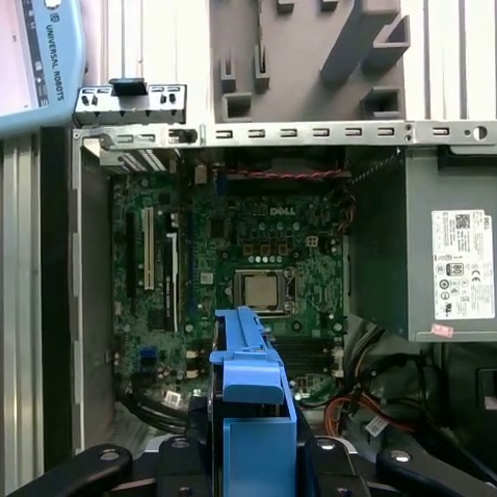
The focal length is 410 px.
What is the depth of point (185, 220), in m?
0.39
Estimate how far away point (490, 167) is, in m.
0.29
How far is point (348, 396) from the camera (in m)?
0.40
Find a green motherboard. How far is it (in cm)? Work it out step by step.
Position in the image: (205, 242)
Edge pixels: (114, 287), (343, 283)
Span in pixels = sqrt((343 - 114)^2 + (287 - 283)^2) = 229 px
Actual span ≈ 24.2 cm
Distance = focal length * actual span / span in pixels = 410 * 24.2 / 229 = 43.3 cm
